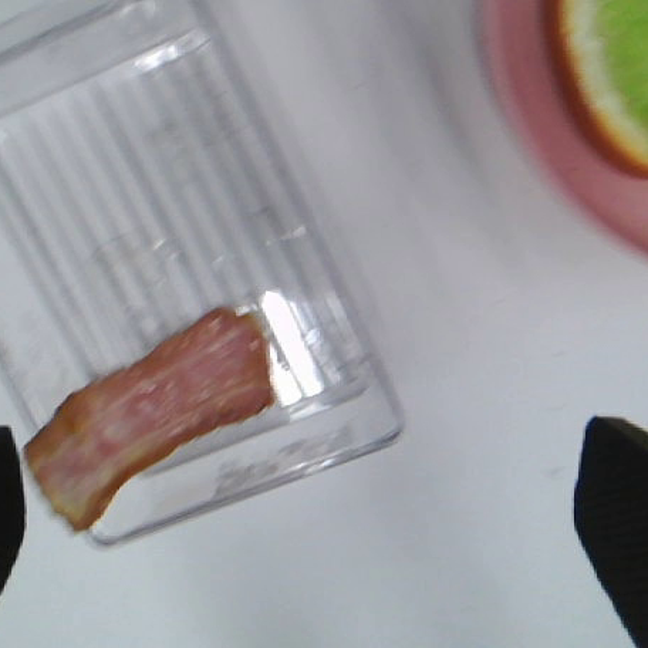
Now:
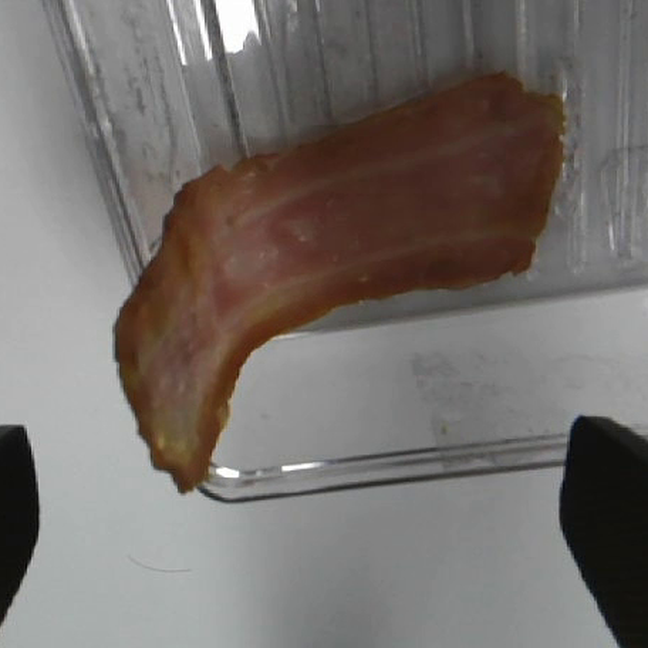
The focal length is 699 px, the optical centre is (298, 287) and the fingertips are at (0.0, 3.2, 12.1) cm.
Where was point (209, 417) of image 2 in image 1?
[94, 503]
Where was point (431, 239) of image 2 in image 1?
[215, 398]
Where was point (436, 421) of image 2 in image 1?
[220, 487]
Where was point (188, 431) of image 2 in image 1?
[77, 503]
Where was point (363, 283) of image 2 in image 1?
[187, 430]
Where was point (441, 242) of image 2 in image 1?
[220, 398]
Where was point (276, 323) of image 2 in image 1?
[142, 461]
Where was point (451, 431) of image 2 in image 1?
[225, 489]
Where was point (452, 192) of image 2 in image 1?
[219, 371]
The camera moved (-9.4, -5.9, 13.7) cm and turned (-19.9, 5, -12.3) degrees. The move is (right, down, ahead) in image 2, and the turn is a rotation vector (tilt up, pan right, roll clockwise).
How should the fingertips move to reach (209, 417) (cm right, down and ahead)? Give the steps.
In image 1: (94, 503)
Lens distortion: small
Without the rotation = (94, 503) rotated by (19.9, -5, 12.3) degrees = (18, 204)
Parallax in y = 204 - 417 = -213 px
Pixels from centre = 204 - 287 = -83 px
Depth = (focal length × move down - pixels from centre × move ahead) / parallax = (699 × (-5.9) - (-83) × 13.7) / (-213) = (-4124.1 - (-1137.1)) / (-213) = -2987 / (-213) = 14.0 cm
Right of the camera = (x - centre x) × depth / focal length = (209 - 298) × 14.0 / 699 = -1.8 cm
Down from the camera = (y - centre y) × depth / focal length = (417 - 287) × 14.0 / 699 = 2.6 cm
From the fingertips = (right, down, depth) - fingertips = (-1.8, 2.6, 14.0) - (0.0, 3.2, 12.1) = (-1.8, -0.6, 1.9) cm
Between the fingers? no
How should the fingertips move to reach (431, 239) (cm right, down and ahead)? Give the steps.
In image 1: (215, 398)
Lens distortion: small
Without the rotation = (215, 398) rotated by (19.9, -5, 12.3) degrees = (155, 126)
Parallax in x = 155 - 431 = -276 px
Pixels from centre = 155 - 298 = -143 px
Depth = (focal length × move right - pixels from centre × move ahead) / parallax = (699 × (-9.4) - (-143) × 13.7) / (-276) = (-6570.6 - (-1959.1)) / (-276) = -4611.5 / (-276) = 16.7 cm
Right of the camera = (x - centre x) × depth / focal length = (431 - 298) × 16.7 / 699 = 3.2 cm
Down from the camera = (y - centre y) × depth / focal length = (239 - 287) × 16.7 / 699 = -1.1 cm
From the fingertips = (right, down, depth) - fingertips = (3.2, -1.1, 16.7) - (0.0, 3.2, 12.1) = (3.2, -4.3, 4.6) cm
Between the fingers? no
